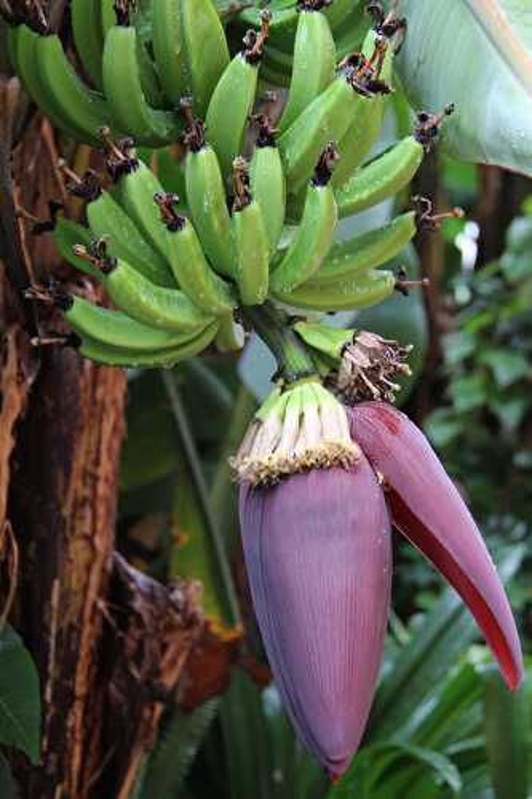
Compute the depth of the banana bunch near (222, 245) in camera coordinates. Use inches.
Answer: 45.8
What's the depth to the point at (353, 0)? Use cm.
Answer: 128.8
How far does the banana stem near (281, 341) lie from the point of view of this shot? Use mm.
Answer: 1178
